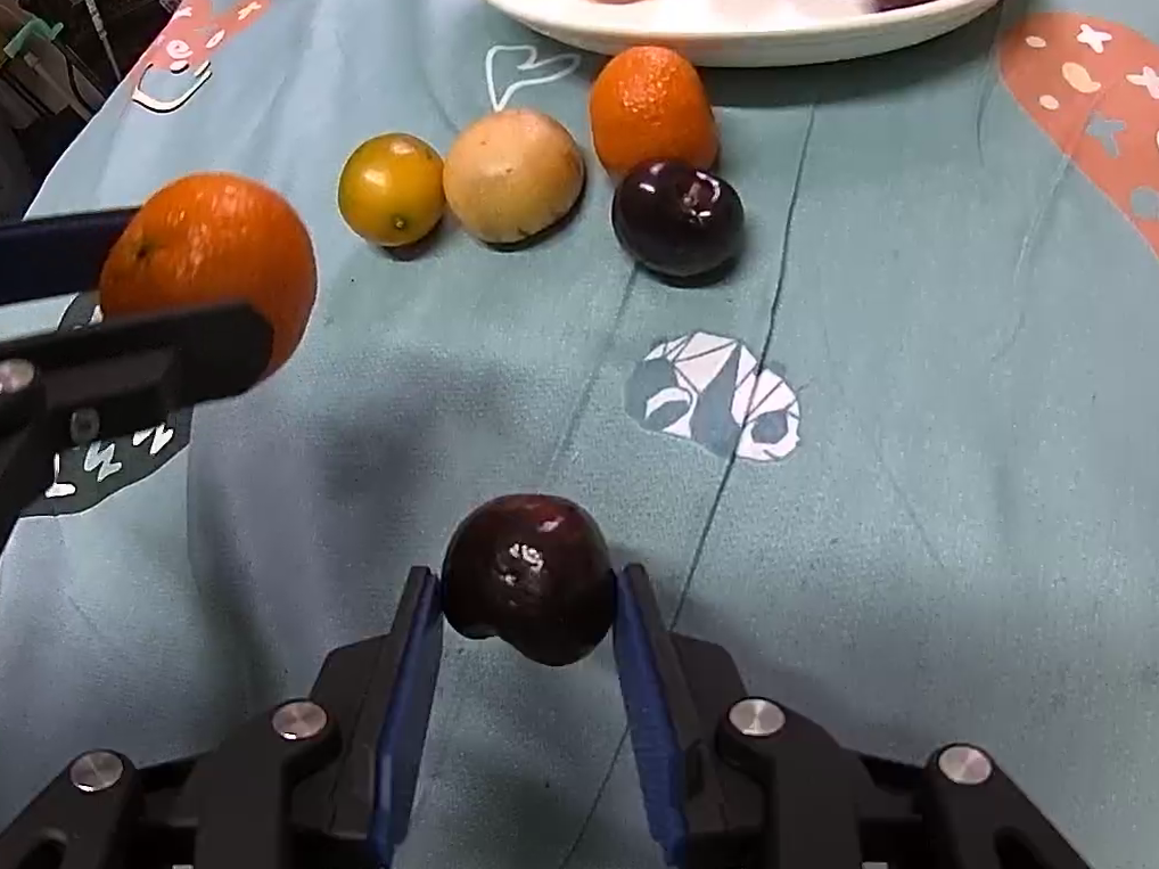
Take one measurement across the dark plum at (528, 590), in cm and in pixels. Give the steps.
Physical size ≈ 2.6 cm
Edges: (509, 642), (562, 498)
Size in the image = √((562 − 509)² + (642 − 498)²) = 153 px
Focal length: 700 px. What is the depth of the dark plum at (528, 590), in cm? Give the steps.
Depth = focal length × physical size / size in the image = 700 × 2.6 / 153 = 11.9 cm
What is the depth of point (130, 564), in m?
0.217
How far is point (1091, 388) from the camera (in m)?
0.136
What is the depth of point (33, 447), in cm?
7.6
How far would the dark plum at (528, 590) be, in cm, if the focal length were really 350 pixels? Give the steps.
Depth = focal length × physical size / size in the image = 350 × 2.6 / 153 = 5.9 cm
